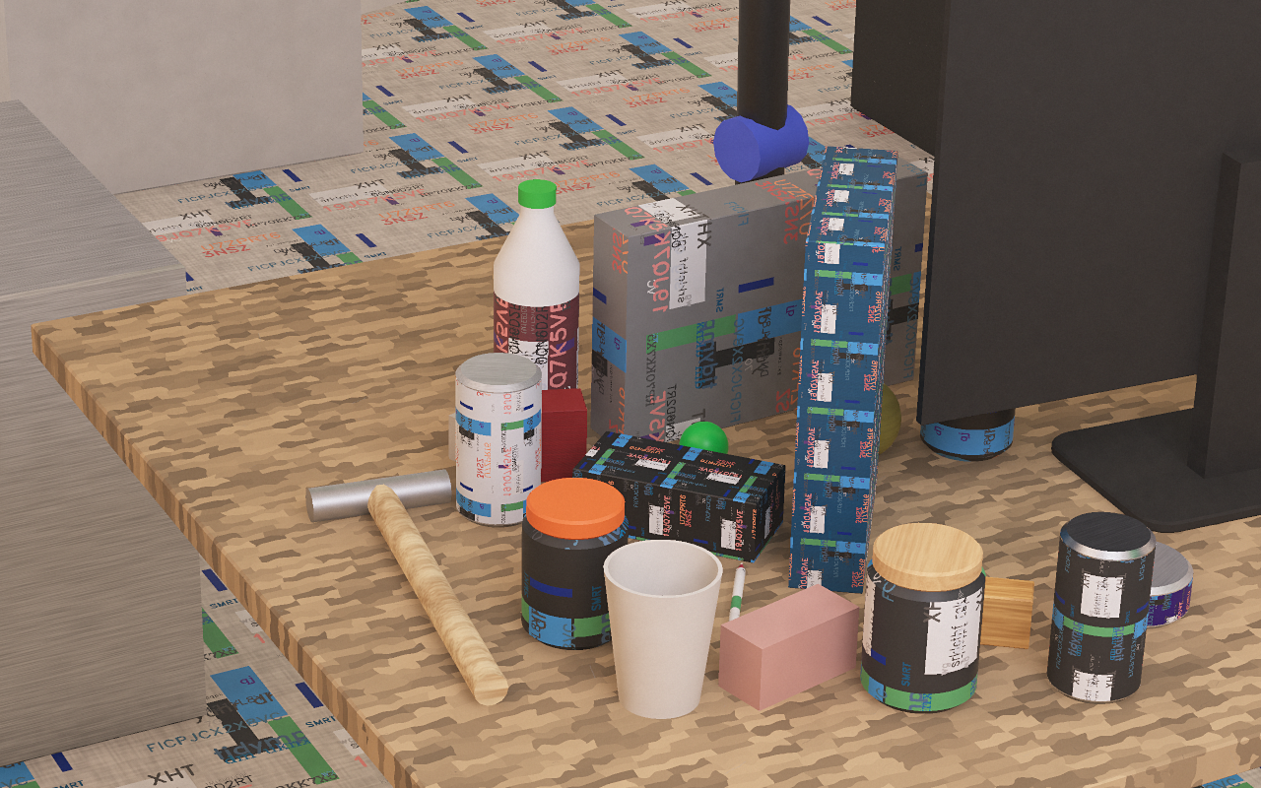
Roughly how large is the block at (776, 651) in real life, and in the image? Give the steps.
Real span ≈ 10.8 cm
Edges: (719, 676), (858, 617)
Apparent span = sqrt((858 - 719)^2 + (676 - 617)^2) = 151 px
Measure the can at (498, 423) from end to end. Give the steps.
Real span ≈ 13.4 cm
Edges: (498, 353), (498, 526)
Apparent span = 526 - 353 = 173 px
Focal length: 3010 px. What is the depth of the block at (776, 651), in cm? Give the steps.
Distance = focal length * real span / apparent span = 3010 * 10.8 / 151 = 215.3 cm
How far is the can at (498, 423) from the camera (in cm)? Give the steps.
Distance = focal length * real span / apparent span = 3010 * 13.4 / 173 = 233.1 cm
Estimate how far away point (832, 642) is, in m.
2.122
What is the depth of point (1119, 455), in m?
2.438
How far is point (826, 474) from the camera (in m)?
2.206
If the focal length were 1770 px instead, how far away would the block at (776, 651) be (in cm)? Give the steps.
Distance = focal length * real span / apparent span = 1770 * 10.8 / 151 = 126.6 cm
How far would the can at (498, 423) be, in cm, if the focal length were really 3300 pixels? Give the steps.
Distance = focal length * real span / apparent span = 3300 * 13.4 / 173 = 255.6 cm
